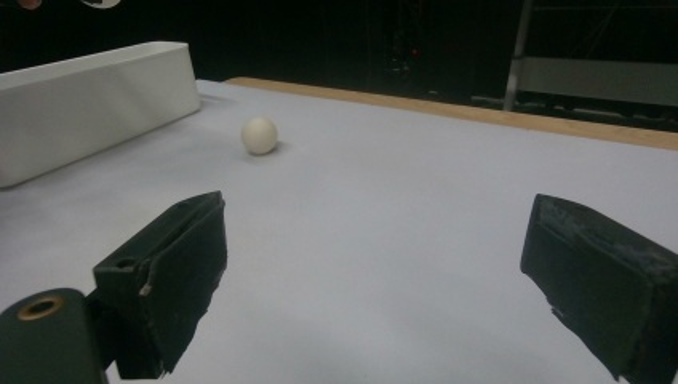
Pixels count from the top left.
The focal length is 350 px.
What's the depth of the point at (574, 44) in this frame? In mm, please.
1506 millimetres
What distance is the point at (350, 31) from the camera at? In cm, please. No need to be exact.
161 centimetres
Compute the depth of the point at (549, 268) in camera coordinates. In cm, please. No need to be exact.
8 centimetres
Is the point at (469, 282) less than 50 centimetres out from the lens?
yes
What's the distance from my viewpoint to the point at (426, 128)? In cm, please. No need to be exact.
41 centimetres
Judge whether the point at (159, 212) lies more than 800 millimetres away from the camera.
no
